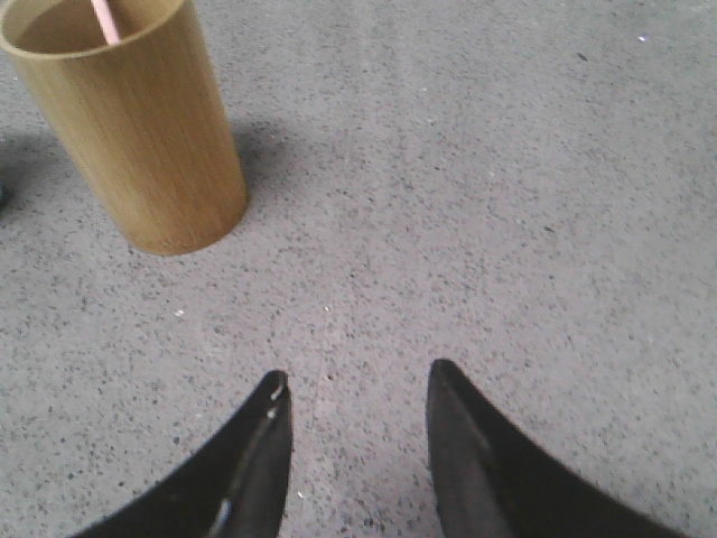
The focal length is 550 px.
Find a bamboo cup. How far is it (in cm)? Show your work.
Pixel: (132, 107)
Opposite edges: (60, 137), (218, 91)
Apparent size = √((218 − 60)² + (137 − 91)²) = 165 px
True size ≈ 7.5 cm
Distance from the camera = focal length × true size / apparent size = 550 × 7.5 / 165 = 25.0 cm
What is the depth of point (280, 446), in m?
0.094
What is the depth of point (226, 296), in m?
0.299
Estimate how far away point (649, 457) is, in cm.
24.2
